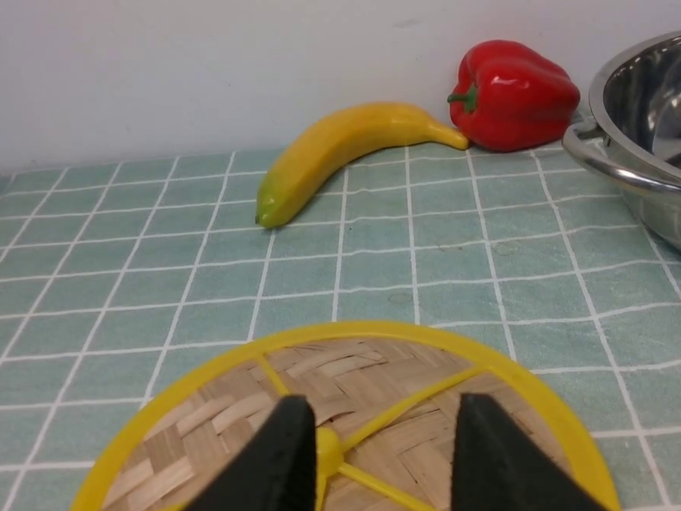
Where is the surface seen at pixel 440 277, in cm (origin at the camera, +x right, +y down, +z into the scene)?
(6.0, 1.3, 41.2)

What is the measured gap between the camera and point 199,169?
57.1 cm

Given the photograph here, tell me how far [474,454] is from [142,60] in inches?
20.38

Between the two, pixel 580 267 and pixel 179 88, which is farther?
pixel 179 88

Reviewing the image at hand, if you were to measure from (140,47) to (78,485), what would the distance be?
348mm

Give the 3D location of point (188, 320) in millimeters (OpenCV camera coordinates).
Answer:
(-89, 38, 410)

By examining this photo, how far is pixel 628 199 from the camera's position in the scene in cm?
40.6

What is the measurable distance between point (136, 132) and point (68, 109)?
0.054m

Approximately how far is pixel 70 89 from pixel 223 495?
1.793 feet

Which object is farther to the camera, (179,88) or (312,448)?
(179,88)

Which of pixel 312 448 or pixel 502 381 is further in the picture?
pixel 502 381

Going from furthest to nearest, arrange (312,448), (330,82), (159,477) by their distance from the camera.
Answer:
(330,82), (159,477), (312,448)

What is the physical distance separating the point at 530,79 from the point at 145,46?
290 millimetres

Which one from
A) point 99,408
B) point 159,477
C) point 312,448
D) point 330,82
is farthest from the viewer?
point 330,82

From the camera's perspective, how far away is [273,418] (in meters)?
0.104

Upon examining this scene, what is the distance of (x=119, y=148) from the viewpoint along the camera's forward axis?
597 millimetres

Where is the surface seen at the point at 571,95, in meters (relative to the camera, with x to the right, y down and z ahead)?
(0.169, -0.117, 0.507)

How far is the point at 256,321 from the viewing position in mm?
402

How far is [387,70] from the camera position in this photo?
0.552 m

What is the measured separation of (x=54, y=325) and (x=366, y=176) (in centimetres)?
23.9

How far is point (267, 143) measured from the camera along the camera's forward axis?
592 millimetres

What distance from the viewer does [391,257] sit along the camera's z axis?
43.6cm

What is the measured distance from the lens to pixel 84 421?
0.355 m
